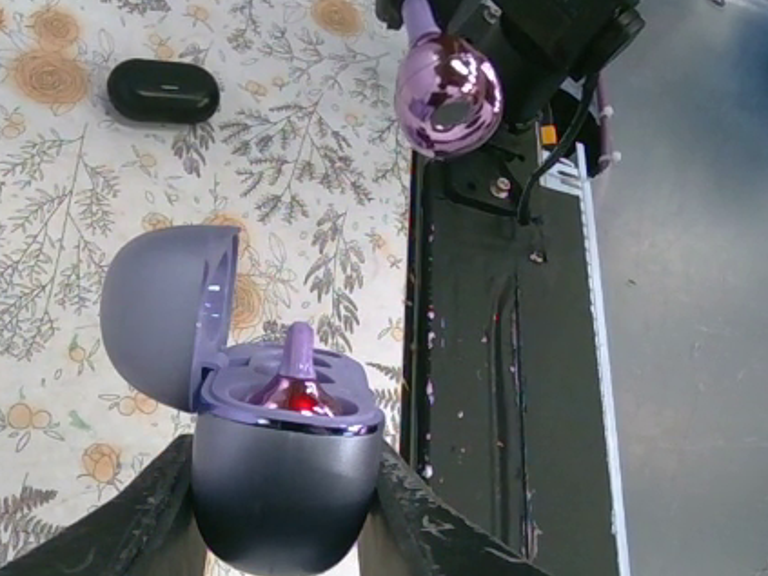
In this photo, the way the lavender charging case at column 285, row 466 must go, left or right, to reach the earbud at column 445, row 84 is right.
The answer for where the lavender charging case at column 285, row 466 is vertically in the image relative to the earbud at column 445, row 84 is down.
To sit at the horizontal centre of the frame, the black oval pebble at column 157, row 89 should move right.
Pushing the black oval pebble at column 157, row 89 to the earbud at column 445, row 84 moves it, in depth from the camera, closer
the depth move for the black oval pebble at column 157, row 89 to reach the lavender charging case at column 285, row 466, relative to the camera, is closer
Vertical direction in the photo, the black oval pebble at column 157, row 89 to the lavender charging case at column 285, row 466: down.
